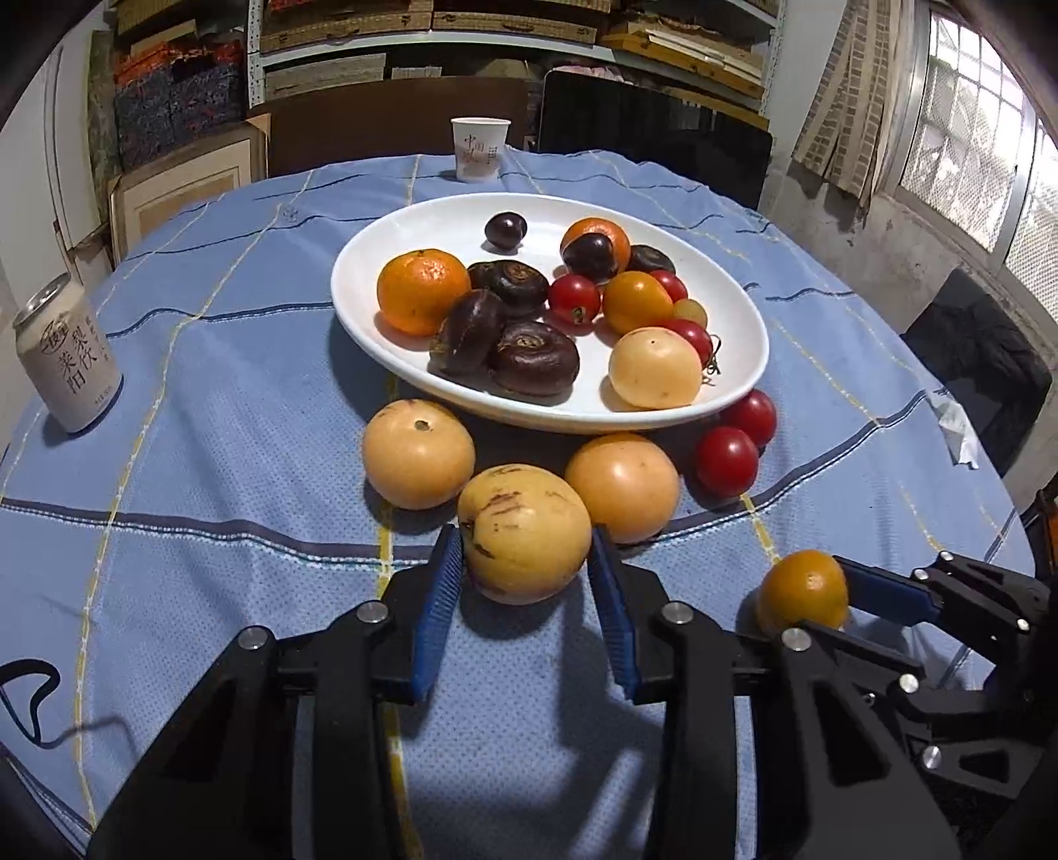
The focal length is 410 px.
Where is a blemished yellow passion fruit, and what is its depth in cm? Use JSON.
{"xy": [524, 533], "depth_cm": 10.3}
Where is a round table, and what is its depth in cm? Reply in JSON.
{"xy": [199, 371], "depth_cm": 17.5}
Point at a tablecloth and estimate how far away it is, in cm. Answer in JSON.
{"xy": [199, 464], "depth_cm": 14.1}
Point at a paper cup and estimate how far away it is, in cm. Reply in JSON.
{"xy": [480, 149], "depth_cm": 39.6}
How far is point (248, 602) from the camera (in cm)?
11.0
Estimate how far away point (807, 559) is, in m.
0.112
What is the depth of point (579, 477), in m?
0.138
